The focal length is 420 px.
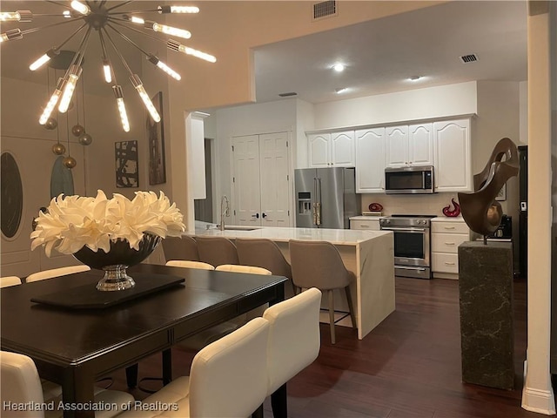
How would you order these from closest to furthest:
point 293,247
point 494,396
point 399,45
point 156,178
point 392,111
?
point 494,396
point 293,247
point 399,45
point 156,178
point 392,111

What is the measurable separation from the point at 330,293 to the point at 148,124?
137 inches

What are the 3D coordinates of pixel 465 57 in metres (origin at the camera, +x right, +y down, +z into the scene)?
(2.18, -1.76, 4.91)

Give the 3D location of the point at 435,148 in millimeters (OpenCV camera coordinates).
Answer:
(2302, -886, 6168)

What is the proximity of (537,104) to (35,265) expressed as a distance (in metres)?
5.83

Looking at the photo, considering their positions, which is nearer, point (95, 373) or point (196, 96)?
point (95, 373)

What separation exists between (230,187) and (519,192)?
15.2 feet

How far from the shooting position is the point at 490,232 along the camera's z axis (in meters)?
2.79

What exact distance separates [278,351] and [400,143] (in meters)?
5.29

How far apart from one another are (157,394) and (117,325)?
0.37 m

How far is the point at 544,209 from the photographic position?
8.01 feet

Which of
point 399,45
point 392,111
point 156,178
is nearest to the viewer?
point 399,45

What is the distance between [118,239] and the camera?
1.86 m

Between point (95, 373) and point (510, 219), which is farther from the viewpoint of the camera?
point (510, 219)

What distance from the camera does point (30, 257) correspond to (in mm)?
5512

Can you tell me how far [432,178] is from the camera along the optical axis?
6148 millimetres

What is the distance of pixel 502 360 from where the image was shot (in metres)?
2.69

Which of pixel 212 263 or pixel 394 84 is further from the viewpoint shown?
pixel 394 84

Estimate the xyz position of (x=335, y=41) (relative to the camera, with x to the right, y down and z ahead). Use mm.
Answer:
(562, -1653, 4152)

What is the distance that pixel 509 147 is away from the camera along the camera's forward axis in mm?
2852

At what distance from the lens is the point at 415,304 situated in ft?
15.5

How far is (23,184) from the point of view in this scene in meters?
5.44

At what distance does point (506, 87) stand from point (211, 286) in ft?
18.6
